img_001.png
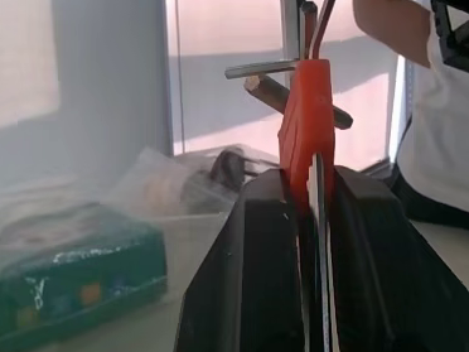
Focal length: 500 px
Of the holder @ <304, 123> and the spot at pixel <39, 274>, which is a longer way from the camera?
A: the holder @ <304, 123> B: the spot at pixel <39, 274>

B

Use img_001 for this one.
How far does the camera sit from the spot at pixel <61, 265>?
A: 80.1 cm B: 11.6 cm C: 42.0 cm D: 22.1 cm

C

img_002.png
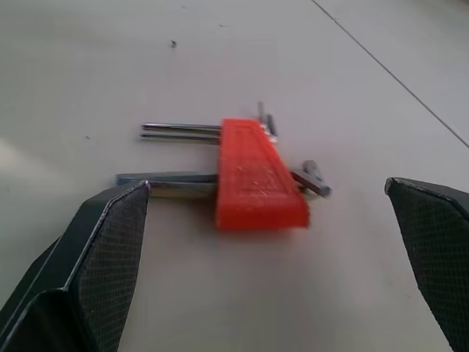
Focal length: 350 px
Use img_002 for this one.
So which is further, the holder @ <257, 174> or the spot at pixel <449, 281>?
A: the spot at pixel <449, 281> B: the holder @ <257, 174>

B

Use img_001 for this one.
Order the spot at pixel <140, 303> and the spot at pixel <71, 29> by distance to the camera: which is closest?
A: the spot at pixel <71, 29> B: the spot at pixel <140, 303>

B

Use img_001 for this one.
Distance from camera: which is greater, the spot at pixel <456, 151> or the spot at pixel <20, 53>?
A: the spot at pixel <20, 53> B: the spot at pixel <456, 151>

A

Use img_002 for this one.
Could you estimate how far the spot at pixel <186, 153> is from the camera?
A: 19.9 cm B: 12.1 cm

B

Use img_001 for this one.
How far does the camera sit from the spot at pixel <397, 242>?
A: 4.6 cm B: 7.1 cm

B

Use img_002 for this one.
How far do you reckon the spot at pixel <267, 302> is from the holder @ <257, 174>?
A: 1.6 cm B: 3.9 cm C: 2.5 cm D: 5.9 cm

B

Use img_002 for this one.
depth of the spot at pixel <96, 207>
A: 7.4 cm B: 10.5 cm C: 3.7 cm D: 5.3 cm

A

